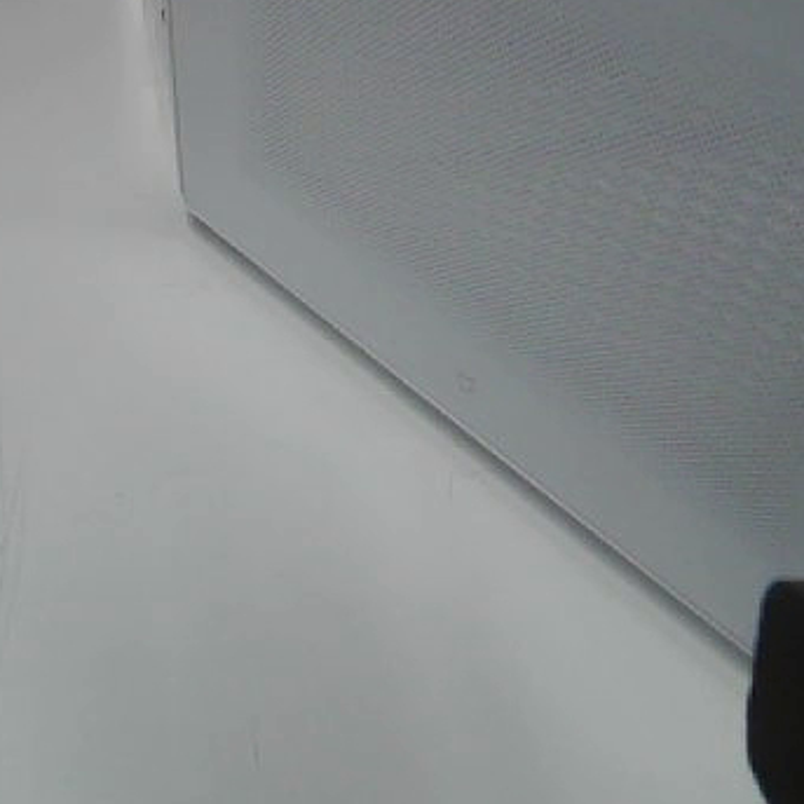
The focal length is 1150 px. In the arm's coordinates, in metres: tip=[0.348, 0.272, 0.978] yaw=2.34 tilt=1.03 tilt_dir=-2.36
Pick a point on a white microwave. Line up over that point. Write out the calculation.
White microwave: at (669, 181)
Where the gripper would land: below the picture
Error right in the picture ≈ 0.102 m
Error up in the picture ≈ 0.192 m
Picture right, in the arm's axes = (cos(yaw), sin(yaw)) = (cos(2.34), sin(2.34)) = (-0.696, 0.718)
Picture up, in the arm's axes = (-sin(yaw), cos(yaw)) = (-0.718, -0.696)
Move = error right · picture right + error up · picture up = 0.102 · (-0.696, 0.718) + 0.192 · (-0.718, -0.696) = (-0.209, -0.060) m
Target = tip + move = (0.348, 0.272) + (-0.209, -0.060) = (0.139, 0.212) m
Length of the move = √((-0.209)² + (-0.060)²) = 0.217 m
Lined up before the move (within 0.02 m)? 0.217 ≥ 0.02, so no
